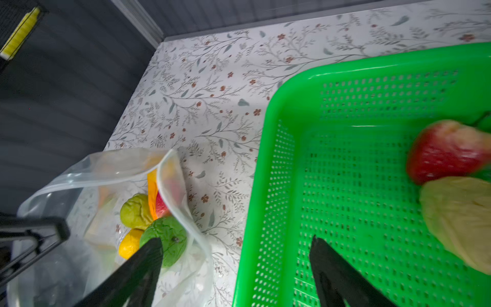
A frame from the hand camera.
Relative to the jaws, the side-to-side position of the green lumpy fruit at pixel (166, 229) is 4 inches left.
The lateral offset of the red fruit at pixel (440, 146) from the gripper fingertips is 9 inches right.
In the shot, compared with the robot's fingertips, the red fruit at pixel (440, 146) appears higher.
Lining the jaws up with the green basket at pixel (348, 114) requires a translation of 7 inches right and 1 inch up.
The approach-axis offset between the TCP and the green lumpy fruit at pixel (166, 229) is 5 inches.
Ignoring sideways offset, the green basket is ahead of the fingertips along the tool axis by 8 inches.
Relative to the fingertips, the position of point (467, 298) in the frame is lower.
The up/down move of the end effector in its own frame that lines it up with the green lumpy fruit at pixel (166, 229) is 5 inches down.
